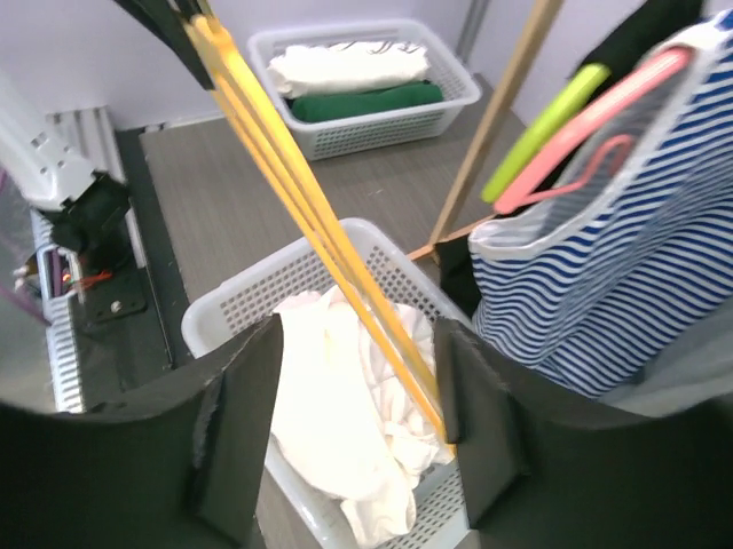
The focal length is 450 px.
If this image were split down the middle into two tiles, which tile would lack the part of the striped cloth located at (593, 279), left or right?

Left.

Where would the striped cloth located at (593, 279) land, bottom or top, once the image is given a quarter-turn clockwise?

Bottom.

